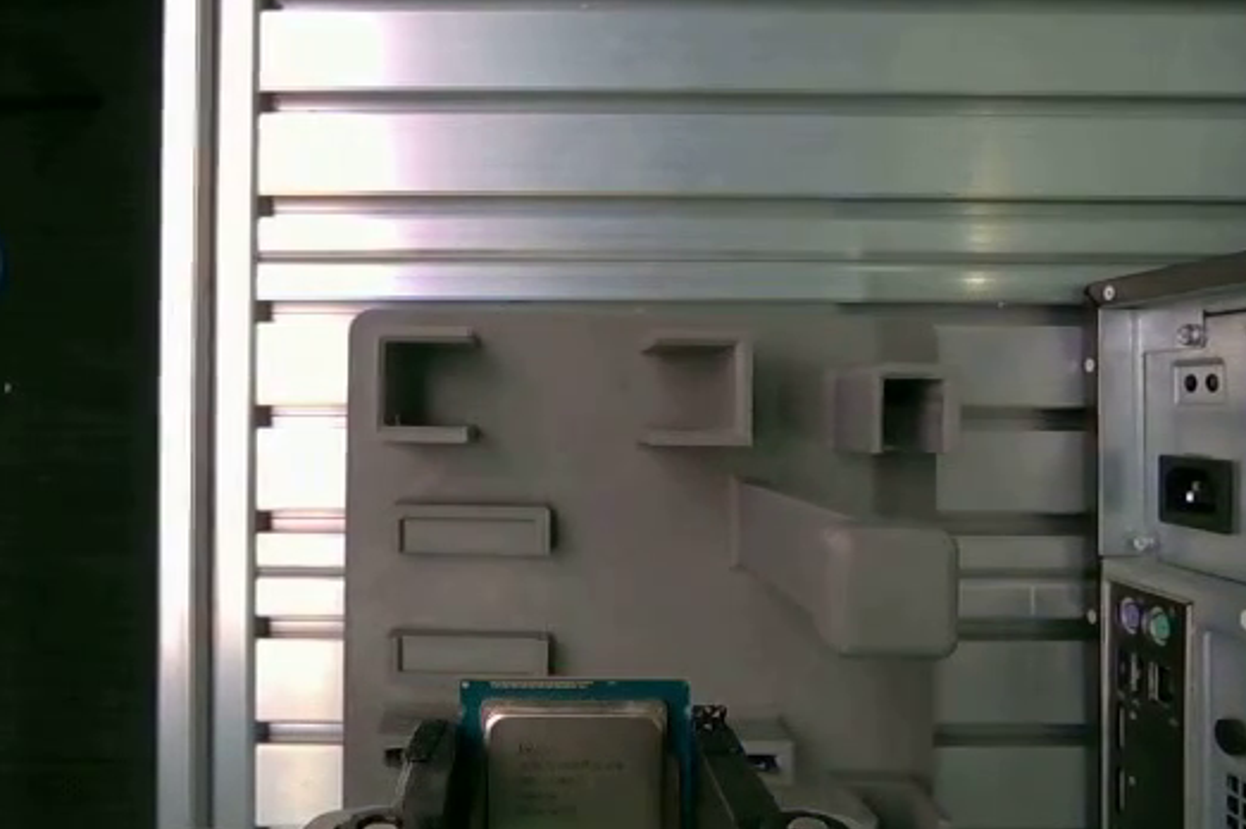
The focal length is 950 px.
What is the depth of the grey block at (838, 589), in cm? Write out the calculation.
Actual size ≈ 2.9 cm
Edges: (826, 643), (856, 520)
Apparent size = √((856 − 826)² + (643 − 520)²) = 127 px
Depth = focal length × actual size ÷ apparent size = 950 × 2.9 ÷ 127 = 21.7 cm
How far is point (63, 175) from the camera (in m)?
1.216
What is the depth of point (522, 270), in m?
0.358
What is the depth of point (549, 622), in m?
0.347
